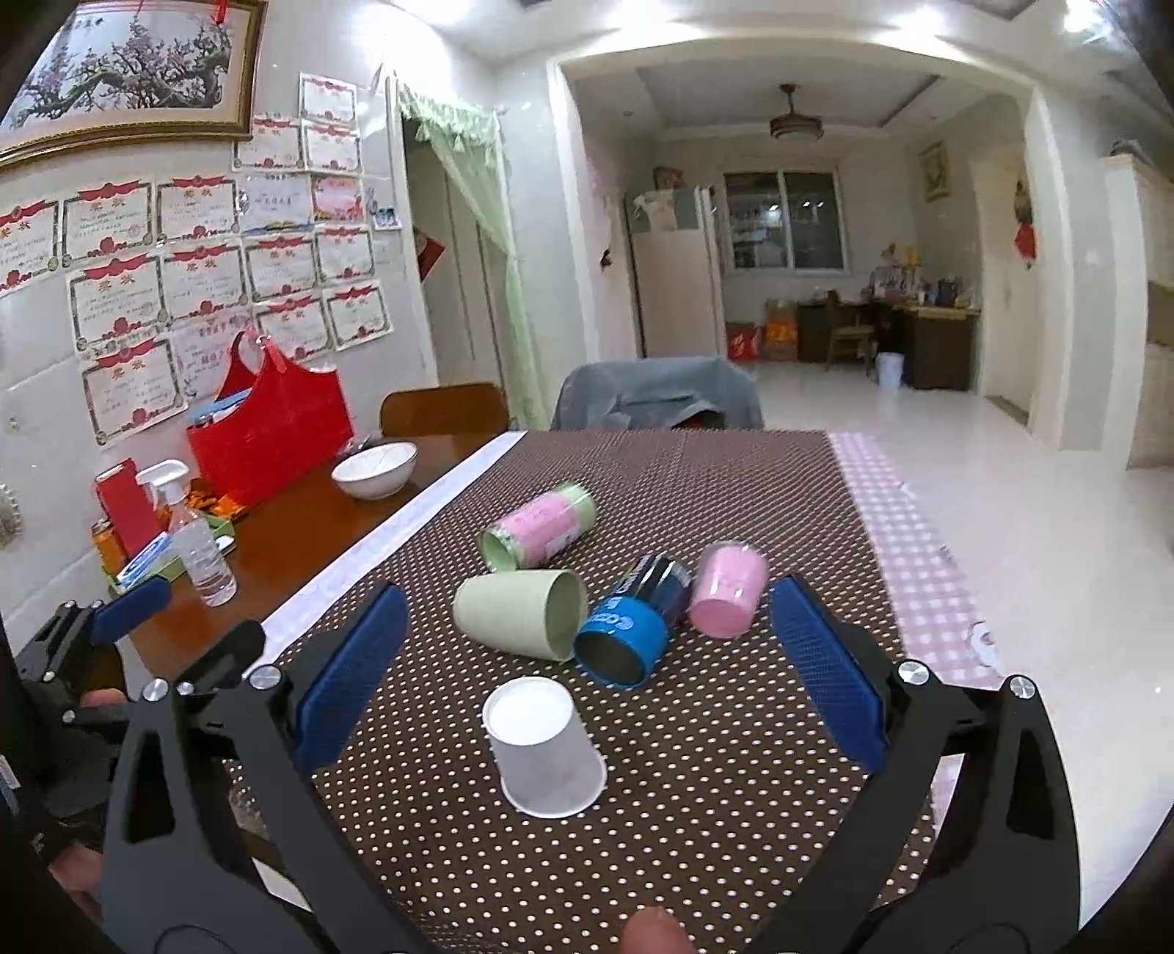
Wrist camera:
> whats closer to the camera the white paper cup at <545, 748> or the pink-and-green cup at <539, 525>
the white paper cup
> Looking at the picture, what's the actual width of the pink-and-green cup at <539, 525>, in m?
0.066 m
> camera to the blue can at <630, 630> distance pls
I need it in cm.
31.4 cm
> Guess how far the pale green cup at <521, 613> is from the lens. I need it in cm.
33.8 cm
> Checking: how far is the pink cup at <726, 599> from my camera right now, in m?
0.342 m
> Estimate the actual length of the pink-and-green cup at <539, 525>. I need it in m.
0.145 m
